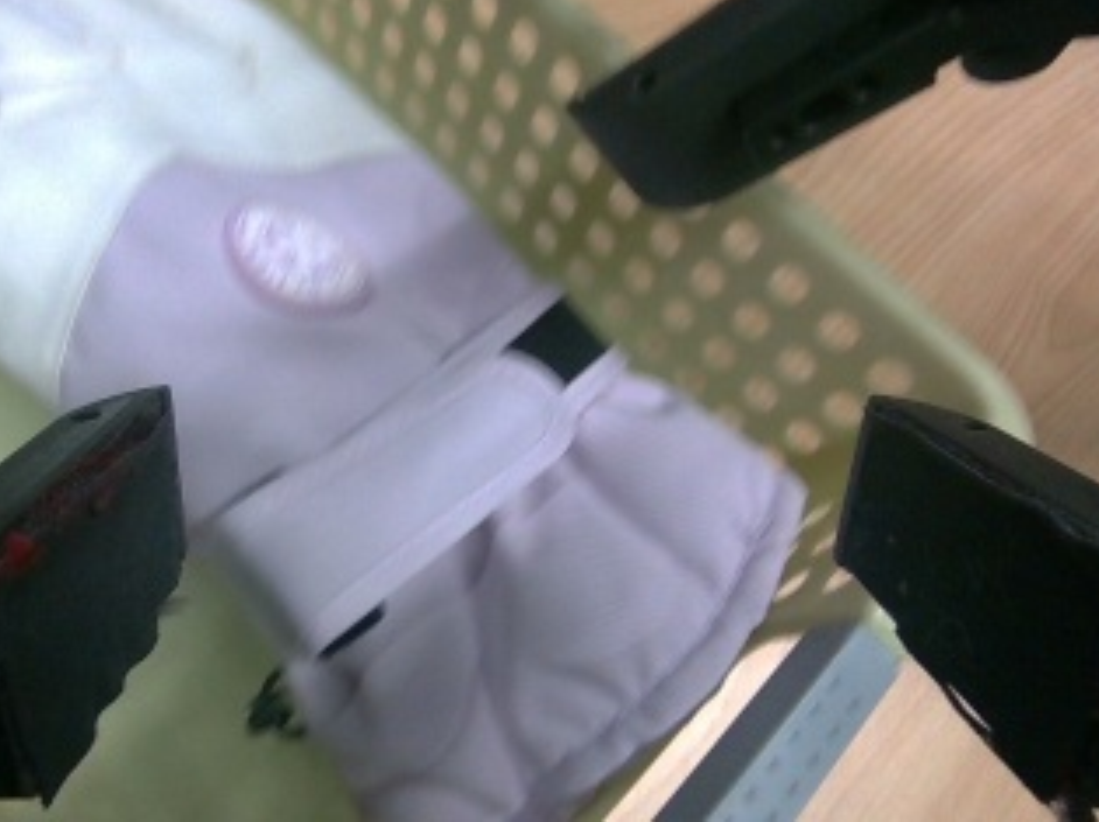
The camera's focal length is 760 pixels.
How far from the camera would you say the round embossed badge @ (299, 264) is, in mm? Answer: 147 millimeters
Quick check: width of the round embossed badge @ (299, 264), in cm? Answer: 3.0 centimeters
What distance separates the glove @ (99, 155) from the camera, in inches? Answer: 5.8 inches
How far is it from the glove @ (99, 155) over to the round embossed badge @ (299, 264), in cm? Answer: 4.5 centimeters
